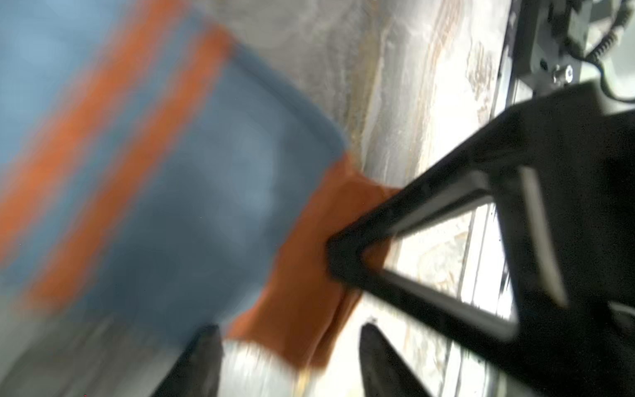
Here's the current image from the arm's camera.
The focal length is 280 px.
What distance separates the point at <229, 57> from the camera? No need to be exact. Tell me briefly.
From the lens, the point at <229, 57> is about 11cm away.
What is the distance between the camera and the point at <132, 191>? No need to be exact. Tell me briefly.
From the lens, the point at <132, 191> is about 9cm away.
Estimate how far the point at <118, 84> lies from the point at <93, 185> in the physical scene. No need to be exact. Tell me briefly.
As the crow flies, the point at <93, 185> to the point at <118, 84> is 3cm.
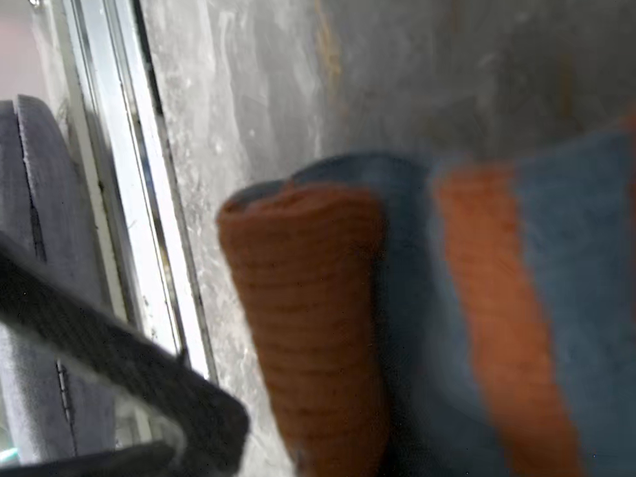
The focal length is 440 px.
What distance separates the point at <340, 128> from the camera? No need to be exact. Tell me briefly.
From the lens, the point at <340, 128> is about 9cm away.
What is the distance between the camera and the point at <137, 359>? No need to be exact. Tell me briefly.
From the lens, the point at <137, 359> is about 8cm away.
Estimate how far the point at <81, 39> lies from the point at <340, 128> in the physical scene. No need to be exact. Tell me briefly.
As the crow flies, the point at <340, 128> to the point at <81, 39> is 14cm.
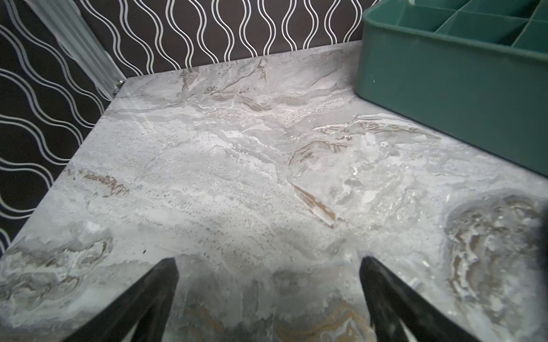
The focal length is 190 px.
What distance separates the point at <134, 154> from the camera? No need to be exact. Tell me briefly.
From the lens, the point at <134, 154> is about 24cm away.
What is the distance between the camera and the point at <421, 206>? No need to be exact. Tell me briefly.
From the lens, the point at <421, 206> is about 16cm away.
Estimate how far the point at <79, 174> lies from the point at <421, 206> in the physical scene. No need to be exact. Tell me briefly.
As the crow flies, the point at <421, 206> to the point at <79, 174> is 36cm.
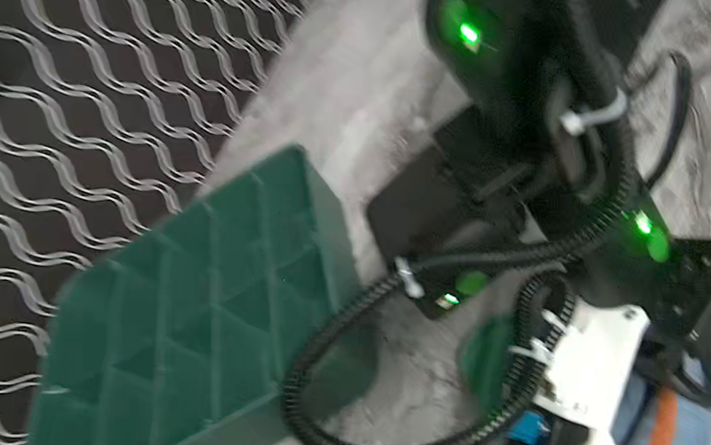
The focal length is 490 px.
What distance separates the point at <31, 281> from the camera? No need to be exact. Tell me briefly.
From the lens, the point at <31, 281> is about 61cm away.
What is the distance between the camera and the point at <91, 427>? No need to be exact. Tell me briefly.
From the lens, the point at <91, 427> is about 50cm away.
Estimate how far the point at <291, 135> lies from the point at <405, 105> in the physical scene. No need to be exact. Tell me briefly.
As the crow flies, the point at <405, 105> to the point at <291, 135> is 17cm.
